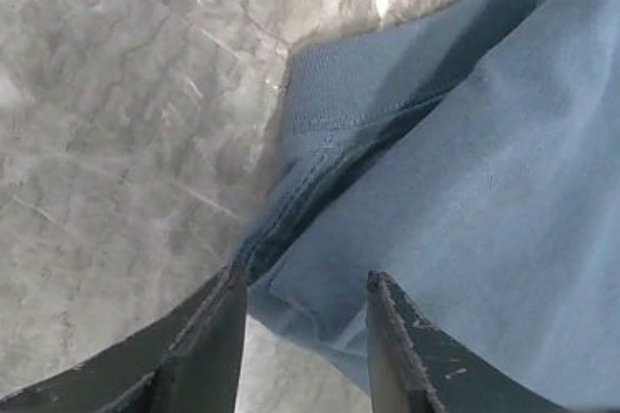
Estimate the straight-line distance from the gripper tips to the soft slate blue-grey t-shirt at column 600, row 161. Use cm.
Answer:
11.1 centimeters
